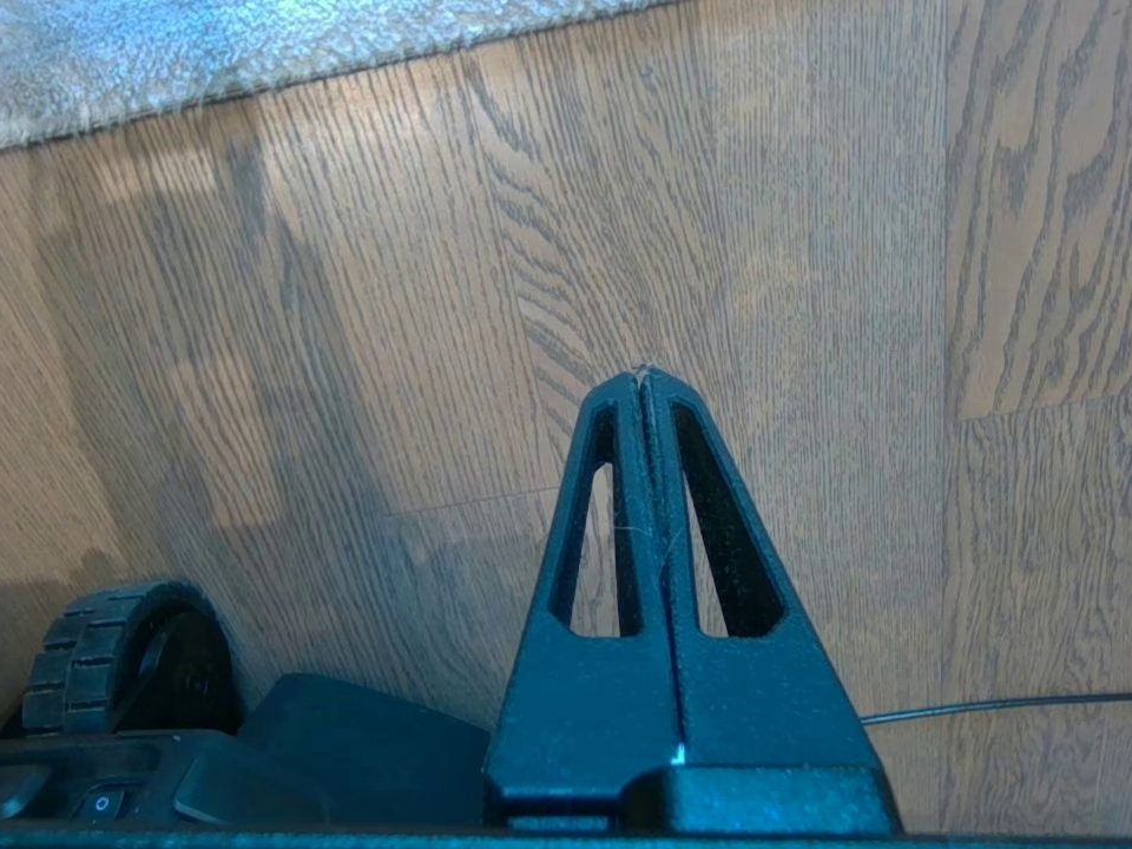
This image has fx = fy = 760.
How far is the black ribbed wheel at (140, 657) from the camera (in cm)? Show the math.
Physical size ≈ 12.3 cm
Endpoints: (34, 660), (228, 655)
Size in pixels = sqrt((228 - 34)^2 + (660 - 655)^2) = 194 px
Depth = focal length * physical size / size in pixels = 760 * 12.3 / 194 = 48.2 cm
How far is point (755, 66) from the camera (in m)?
0.399
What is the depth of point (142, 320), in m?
0.468
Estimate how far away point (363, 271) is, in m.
0.453
